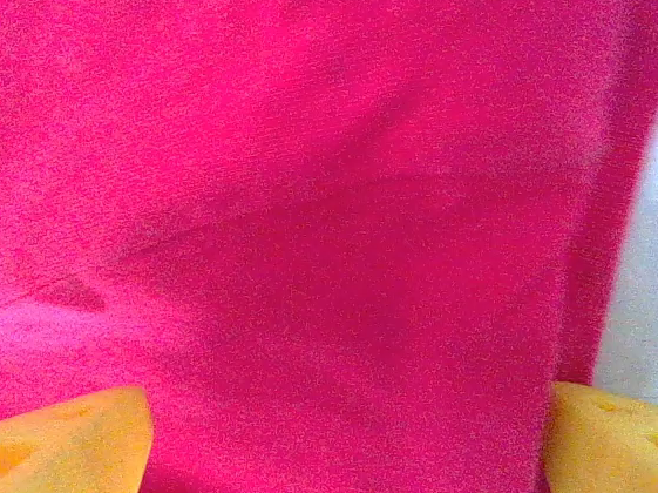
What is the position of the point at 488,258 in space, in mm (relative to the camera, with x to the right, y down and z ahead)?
(31, 2, 90)

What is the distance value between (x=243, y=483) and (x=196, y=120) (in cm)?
9.2

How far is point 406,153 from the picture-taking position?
0.088m

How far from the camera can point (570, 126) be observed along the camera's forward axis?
0.077 meters

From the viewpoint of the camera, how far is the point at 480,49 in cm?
7.9

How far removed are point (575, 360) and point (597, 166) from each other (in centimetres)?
4.0

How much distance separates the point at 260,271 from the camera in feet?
0.344

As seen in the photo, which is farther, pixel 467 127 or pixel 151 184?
pixel 151 184

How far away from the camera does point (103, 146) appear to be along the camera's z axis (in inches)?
4.12

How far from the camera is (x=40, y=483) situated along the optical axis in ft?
0.208

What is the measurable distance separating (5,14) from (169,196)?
0.053 metres

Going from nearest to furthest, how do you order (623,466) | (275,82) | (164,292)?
1. (623,466)
2. (275,82)
3. (164,292)

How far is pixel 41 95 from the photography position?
105 millimetres

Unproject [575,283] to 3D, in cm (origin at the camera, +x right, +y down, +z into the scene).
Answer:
(4.8, 0.7, 8.8)

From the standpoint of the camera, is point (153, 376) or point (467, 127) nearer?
point (467, 127)

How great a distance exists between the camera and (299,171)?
0.094 m

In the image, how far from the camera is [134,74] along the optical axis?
97 mm

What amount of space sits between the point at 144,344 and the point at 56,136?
54mm

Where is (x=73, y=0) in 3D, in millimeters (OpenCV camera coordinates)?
(-53, -51, 94)

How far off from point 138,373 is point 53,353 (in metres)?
0.026

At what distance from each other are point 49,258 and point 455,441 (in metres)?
0.107

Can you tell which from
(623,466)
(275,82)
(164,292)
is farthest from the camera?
(164,292)

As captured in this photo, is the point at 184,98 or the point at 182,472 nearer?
the point at 184,98
